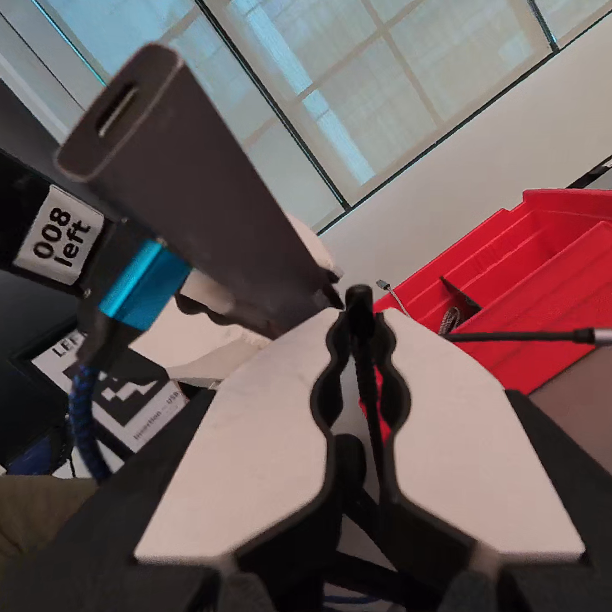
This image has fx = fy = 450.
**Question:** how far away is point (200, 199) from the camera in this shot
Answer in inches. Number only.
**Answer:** 3.2

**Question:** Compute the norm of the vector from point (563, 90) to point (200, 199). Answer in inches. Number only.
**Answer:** 128.3

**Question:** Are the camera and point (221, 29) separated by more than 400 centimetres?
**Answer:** Nope.

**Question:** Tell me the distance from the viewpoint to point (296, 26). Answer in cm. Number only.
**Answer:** 275.1

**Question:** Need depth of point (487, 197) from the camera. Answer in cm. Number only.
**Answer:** 279.8

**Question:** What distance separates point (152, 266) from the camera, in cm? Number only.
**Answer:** 8.5

